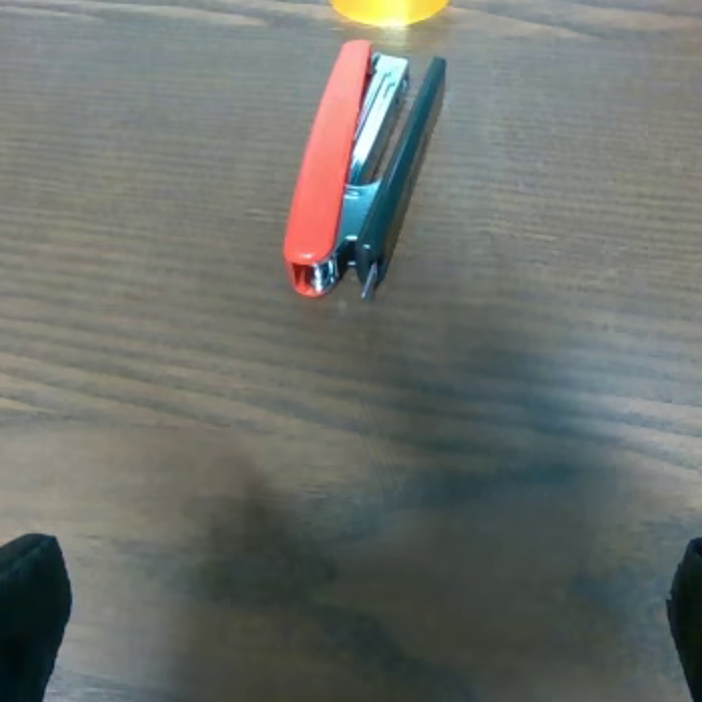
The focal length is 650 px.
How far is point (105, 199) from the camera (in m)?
0.233
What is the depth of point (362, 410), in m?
0.191
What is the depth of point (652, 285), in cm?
20.6
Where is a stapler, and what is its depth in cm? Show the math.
Location: (347, 203)
Endpoints: (305, 155), (412, 189)
Apparent span = √((412 - 305)² + (189 - 155)²) = 112 px
Actual span ≈ 3.8 cm
Depth = focal length · actual span / apparent span = 650 · 3.8 / 112 = 22.1 cm
